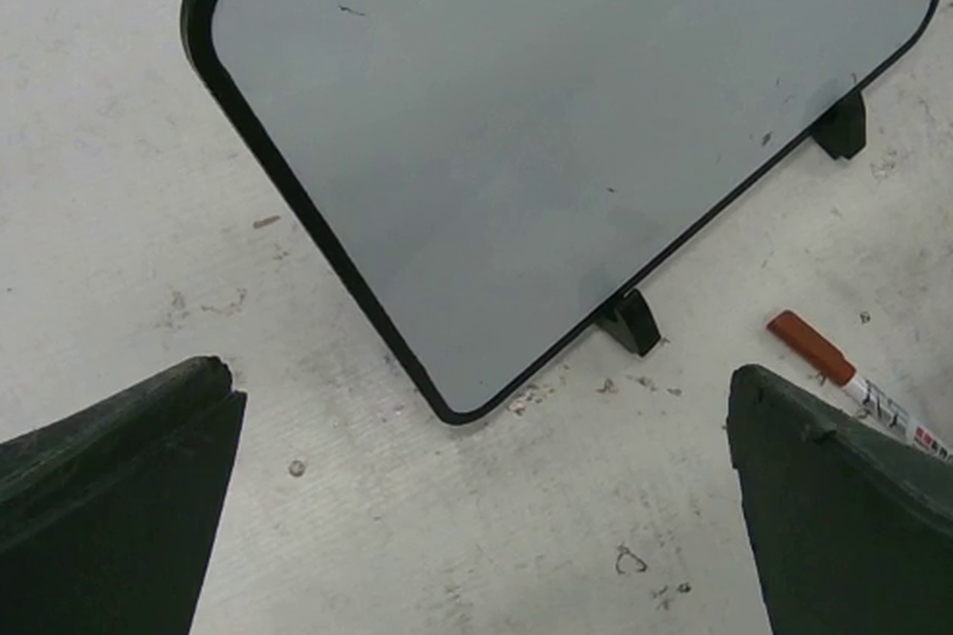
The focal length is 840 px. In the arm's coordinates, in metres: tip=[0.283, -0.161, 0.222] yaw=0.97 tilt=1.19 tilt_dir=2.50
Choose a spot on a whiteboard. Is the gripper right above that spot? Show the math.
Whiteboard: at (525, 35)
Spot straight below the gripper: (457, 475)
Gap right in the picture ≈ 0.015 m
Gap up in the picture ≈ 0.111 m
Picture right, in the arm's axes = (cos(yaw), sin(yaw)) = (cos(0.97), sin(0.97)) = (0.565, 0.825)
Picture up, in the arm's axes = (-sin(yaw), cos(yaw)) = (-0.825, 0.565)
Move = gap right * picture right + gap up * picture up = 0.015 * (0.565, 0.825) + 0.111 * (-0.825, 0.565) = (-0.083, 0.075) m
New position = tip + move = (0.283, -0.161) + (-0.083, 0.075) = (0.200, -0.086) m
Length of the move = sqrt((-0.083)^2 + 0.075^2) = 0.112 m
Lined up (within 0.02 m)? 0.112 >= 0.02, so no
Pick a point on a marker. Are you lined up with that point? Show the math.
Marker: at (787, 326)
Spot straight below the gripper: (457, 475)
Gap right in the picture ≈ 0.145 m
Gap up in the picture ≈ 0.065 m
Picture right, in the arm's axes = (cos(yaw), sin(yaw)) = (cos(0.97), sin(0.97)) = (0.565, 0.825)
Picture up, in the arm's axes = (-sin(yaw), cos(yaw)) = (-0.825, 0.565)
Move = gap right * picture right + gap up * picture up = 0.145 * (0.565, 0.825) + 0.065 * (-0.825, 0.565) = (0.028, 0.156) m
New position = tip + move = (0.283, -0.161) + (0.028, 0.156) = (0.311, -0.005) m
Length of the move = sqrt(0.028^2 + 0.156^2) = 0.158 m
Lined up (within 0.02 m)? 0.158 >= 0.02, so no
